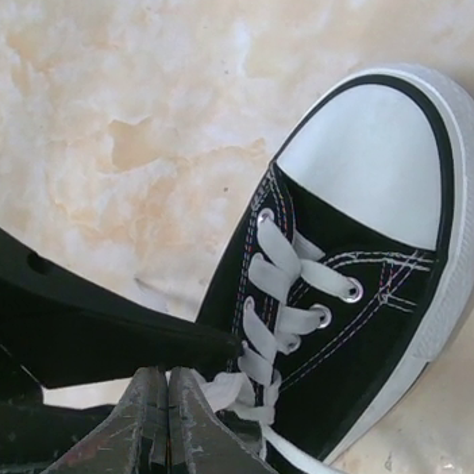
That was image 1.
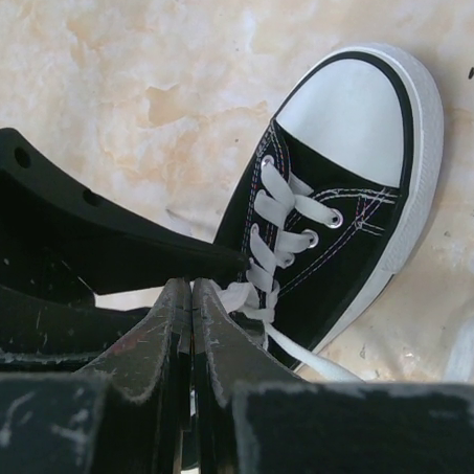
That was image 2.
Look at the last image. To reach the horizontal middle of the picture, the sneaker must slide left.
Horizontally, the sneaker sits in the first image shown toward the right.
